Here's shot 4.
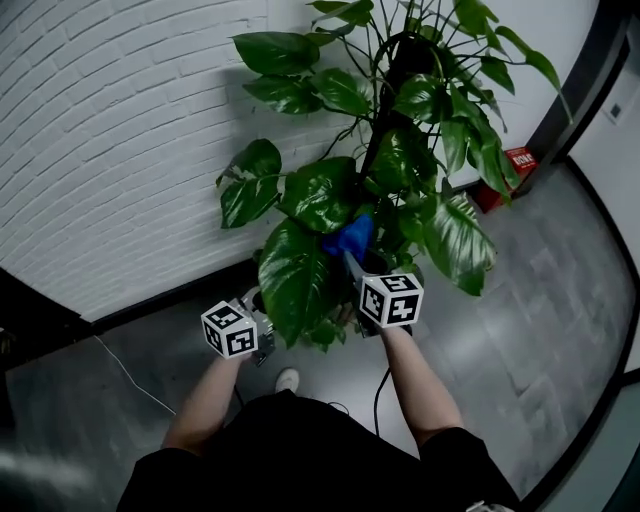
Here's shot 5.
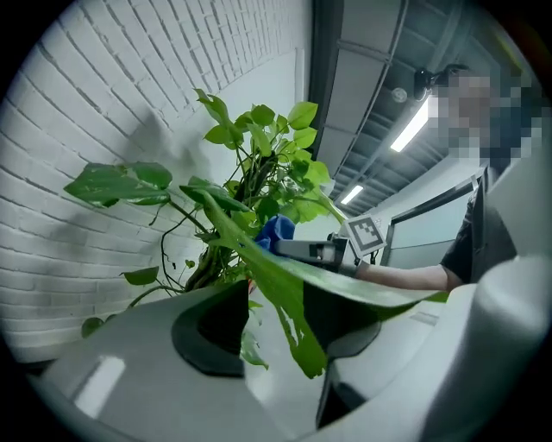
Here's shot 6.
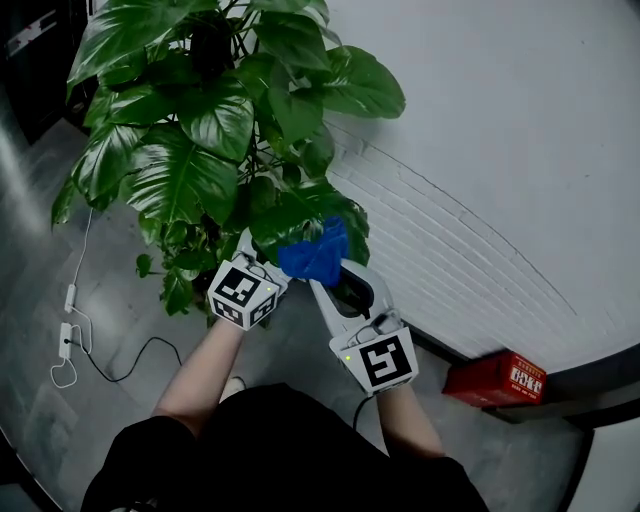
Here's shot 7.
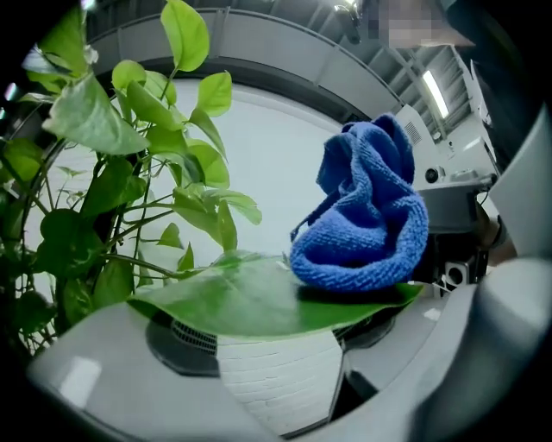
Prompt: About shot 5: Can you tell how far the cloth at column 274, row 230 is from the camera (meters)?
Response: 0.2 meters

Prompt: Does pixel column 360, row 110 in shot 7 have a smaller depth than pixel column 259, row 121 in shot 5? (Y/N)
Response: N

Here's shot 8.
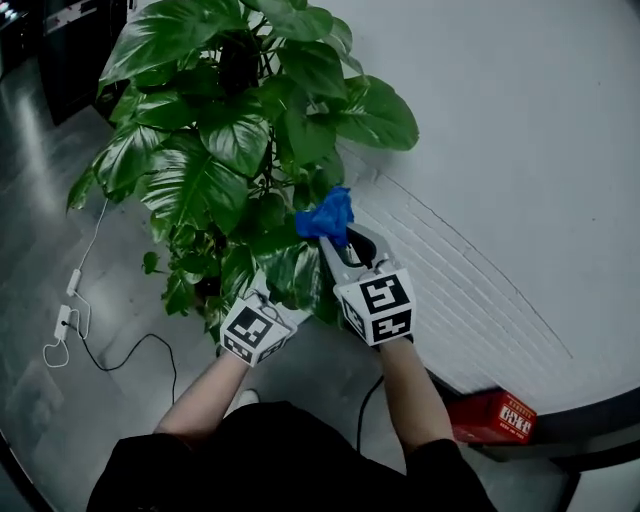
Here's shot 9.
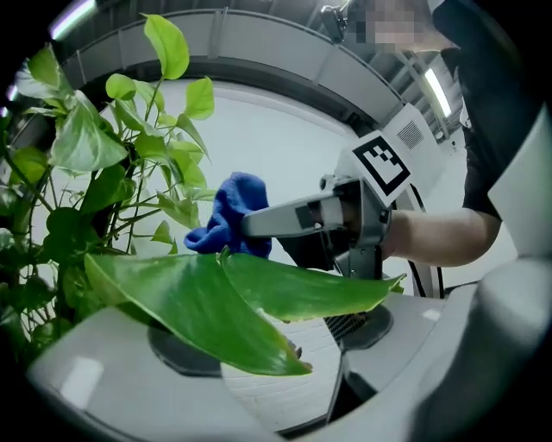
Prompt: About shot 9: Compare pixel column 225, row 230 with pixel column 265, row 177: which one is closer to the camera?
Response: pixel column 225, row 230

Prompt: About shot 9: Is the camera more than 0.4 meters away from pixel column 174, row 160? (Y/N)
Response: N

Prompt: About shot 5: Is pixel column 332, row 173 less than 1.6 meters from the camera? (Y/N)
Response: N

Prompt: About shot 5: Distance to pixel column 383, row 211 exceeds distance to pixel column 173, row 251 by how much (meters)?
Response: 2.4 meters

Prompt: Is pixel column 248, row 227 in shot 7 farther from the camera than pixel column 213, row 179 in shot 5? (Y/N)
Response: N

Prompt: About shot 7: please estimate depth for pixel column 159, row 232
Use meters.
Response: 0.4 meters

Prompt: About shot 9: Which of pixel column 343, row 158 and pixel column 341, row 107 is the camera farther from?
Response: pixel column 341, row 107

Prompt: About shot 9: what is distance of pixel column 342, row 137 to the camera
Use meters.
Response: 1.4 meters

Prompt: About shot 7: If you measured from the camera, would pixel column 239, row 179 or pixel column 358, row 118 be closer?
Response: pixel column 239, row 179

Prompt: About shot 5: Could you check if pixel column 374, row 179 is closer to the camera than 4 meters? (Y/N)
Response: Y

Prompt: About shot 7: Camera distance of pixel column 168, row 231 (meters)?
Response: 0.3 meters

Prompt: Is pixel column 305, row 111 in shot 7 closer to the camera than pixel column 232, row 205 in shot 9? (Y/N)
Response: N

